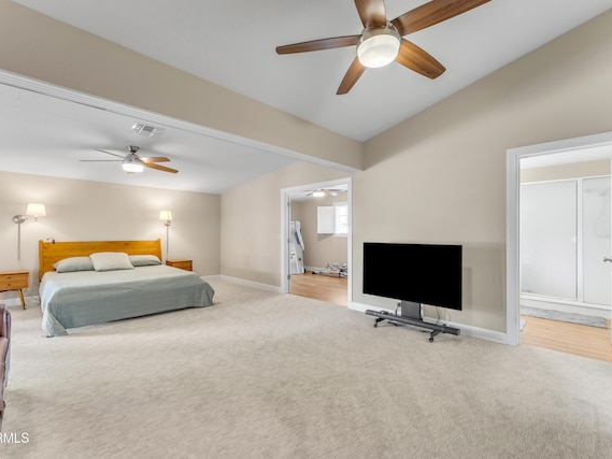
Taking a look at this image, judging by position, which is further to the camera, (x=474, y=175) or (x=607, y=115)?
(x=474, y=175)

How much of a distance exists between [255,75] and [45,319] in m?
3.62

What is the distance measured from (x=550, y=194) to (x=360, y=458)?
519 cm

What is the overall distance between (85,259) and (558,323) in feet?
24.5

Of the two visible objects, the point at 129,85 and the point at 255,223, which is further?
the point at 255,223

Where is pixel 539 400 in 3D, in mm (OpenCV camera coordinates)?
(1698, 1249, 2245)

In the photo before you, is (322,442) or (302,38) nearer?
(322,442)

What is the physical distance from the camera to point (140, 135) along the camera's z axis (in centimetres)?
381

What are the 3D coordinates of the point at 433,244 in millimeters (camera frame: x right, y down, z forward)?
(1555, 184, 3712)

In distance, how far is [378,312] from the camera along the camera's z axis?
399 centimetres

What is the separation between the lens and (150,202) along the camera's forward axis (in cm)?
651

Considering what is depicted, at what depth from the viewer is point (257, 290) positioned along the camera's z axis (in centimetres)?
619

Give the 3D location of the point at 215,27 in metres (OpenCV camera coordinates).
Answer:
(-0.68, -1.51, 2.21)

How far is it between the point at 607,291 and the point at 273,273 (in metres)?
5.26

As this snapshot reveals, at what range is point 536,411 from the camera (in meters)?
2.11

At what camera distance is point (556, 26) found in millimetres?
2914

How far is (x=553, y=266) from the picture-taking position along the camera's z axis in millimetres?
4904

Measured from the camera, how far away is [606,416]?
2078mm

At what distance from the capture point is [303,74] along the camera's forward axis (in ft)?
9.44

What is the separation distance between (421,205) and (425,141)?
2.75 ft

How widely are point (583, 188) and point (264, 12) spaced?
205 inches

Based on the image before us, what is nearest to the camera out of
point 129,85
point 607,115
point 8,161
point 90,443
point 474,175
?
point 90,443

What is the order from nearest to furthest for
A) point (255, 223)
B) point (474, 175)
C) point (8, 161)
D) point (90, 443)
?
point (90, 443), point (474, 175), point (8, 161), point (255, 223)
